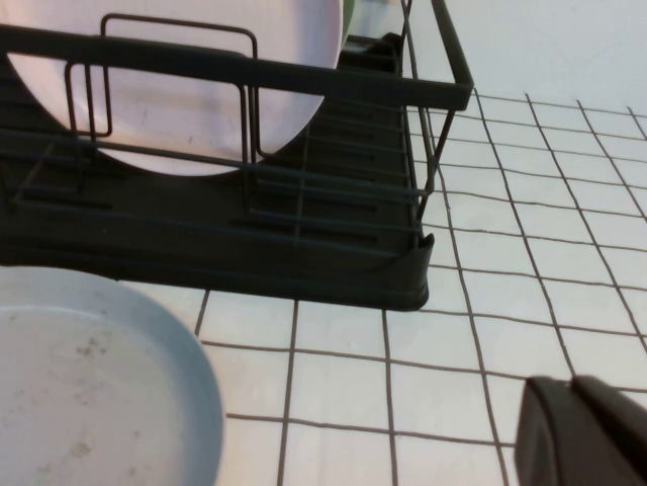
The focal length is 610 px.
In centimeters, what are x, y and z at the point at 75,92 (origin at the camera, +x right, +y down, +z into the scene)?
(-13.7, -9.0, 35.2)

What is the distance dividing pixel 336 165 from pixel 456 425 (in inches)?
7.12

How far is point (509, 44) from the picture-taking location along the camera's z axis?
50.0 centimetres

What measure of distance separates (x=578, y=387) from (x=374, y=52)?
0.434m

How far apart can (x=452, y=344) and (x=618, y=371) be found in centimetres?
8.4

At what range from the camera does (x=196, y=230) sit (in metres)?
0.319

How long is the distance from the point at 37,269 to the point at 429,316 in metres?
0.187

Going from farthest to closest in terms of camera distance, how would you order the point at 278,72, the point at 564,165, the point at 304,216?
the point at 564,165
the point at 304,216
the point at 278,72

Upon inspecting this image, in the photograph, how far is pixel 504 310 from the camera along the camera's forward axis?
0.323 meters

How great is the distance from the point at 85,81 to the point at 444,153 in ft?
0.789

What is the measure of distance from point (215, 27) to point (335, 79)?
128 millimetres

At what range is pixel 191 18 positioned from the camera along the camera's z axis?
0.349 m

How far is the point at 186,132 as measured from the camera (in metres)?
0.372

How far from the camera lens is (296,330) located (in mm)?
291

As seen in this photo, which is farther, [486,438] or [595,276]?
[595,276]

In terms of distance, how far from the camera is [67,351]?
268mm

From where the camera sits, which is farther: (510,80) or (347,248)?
(510,80)

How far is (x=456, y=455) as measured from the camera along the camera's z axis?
0.255 m

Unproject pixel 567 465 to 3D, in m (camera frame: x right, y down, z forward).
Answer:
(0.034, 0.029, 0.083)

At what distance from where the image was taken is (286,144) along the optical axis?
369 mm

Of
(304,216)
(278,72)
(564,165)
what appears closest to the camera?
(278,72)

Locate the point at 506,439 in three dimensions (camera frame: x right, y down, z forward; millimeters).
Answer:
(82, 82, 265)
